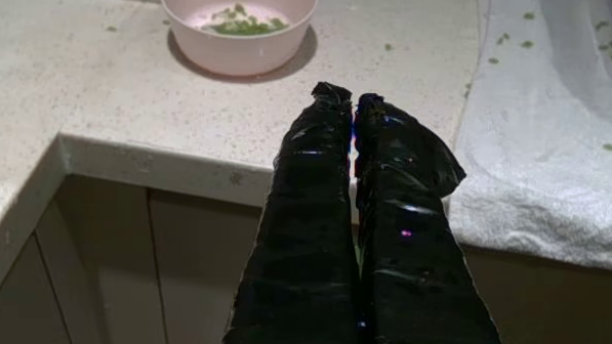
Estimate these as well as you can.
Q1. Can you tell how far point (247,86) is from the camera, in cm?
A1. ~50.1cm

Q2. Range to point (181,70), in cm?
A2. ~50.8cm

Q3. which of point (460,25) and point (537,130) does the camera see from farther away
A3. Point (460,25)

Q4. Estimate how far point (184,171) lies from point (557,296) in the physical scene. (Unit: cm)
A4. ~29.3cm

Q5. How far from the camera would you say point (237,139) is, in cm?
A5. ~45.9cm

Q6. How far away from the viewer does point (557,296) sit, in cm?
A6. ~50.9cm

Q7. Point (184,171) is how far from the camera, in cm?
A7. ~45.5cm

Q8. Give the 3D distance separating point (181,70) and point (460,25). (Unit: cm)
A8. ~24.3cm

